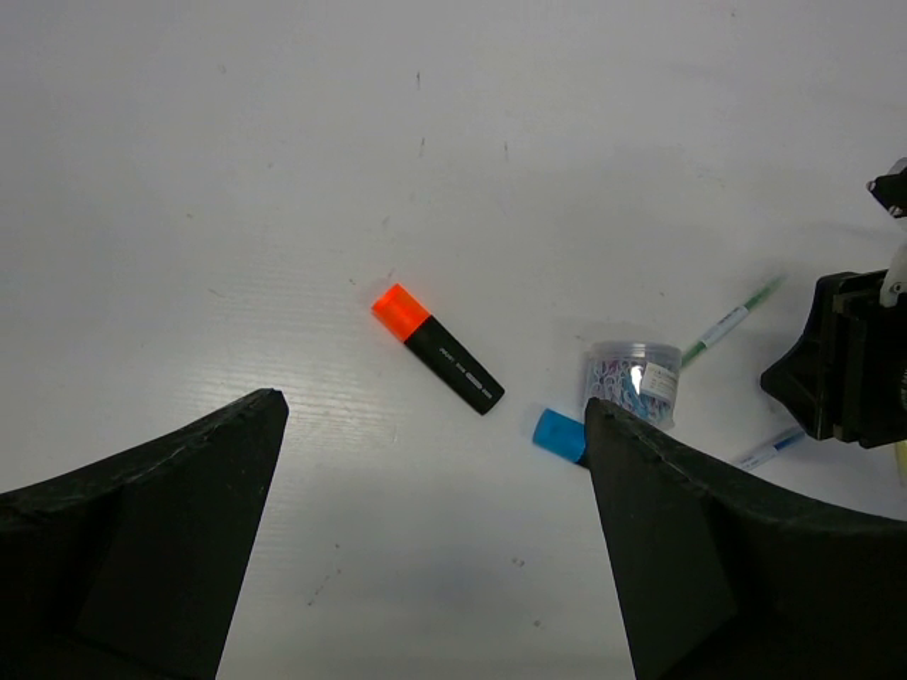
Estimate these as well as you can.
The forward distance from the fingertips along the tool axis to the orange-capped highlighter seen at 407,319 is 162 millimetres.
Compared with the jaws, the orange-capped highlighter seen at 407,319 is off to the left.
